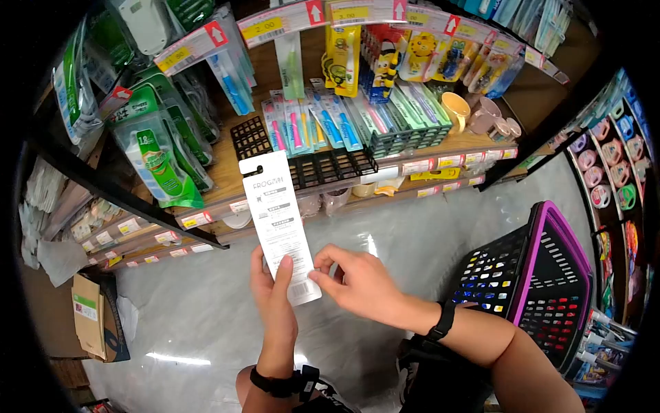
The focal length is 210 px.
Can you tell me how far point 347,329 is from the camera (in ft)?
2.302

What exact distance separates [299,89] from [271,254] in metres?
0.331

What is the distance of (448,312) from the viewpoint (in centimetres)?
25.1

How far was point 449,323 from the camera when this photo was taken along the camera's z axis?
0.241 metres

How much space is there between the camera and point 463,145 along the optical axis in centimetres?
54.4

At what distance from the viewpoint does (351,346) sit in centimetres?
69.5

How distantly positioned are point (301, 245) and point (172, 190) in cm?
31.0

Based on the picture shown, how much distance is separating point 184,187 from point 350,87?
1.298ft

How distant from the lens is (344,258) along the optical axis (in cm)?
27.2

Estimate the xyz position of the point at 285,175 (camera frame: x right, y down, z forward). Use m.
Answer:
(-0.070, -0.054, 0.275)

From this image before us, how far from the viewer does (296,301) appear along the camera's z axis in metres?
0.310

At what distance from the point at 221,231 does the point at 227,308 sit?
0.325m

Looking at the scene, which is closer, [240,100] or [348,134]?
[240,100]

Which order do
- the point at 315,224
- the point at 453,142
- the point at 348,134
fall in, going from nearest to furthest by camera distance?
the point at 348,134 → the point at 453,142 → the point at 315,224

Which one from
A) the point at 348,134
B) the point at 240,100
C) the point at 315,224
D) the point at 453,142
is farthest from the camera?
the point at 315,224

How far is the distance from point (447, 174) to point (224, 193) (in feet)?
2.573

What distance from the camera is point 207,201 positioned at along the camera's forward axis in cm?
44.2

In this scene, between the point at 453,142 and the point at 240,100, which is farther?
the point at 453,142

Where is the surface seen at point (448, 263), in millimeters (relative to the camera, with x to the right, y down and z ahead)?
(477, 202, 805)

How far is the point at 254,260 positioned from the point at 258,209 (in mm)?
74

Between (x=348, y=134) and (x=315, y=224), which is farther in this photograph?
(x=315, y=224)

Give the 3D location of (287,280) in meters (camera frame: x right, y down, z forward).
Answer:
(-0.067, 0.086, 0.268)

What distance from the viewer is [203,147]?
40.0 centimetres
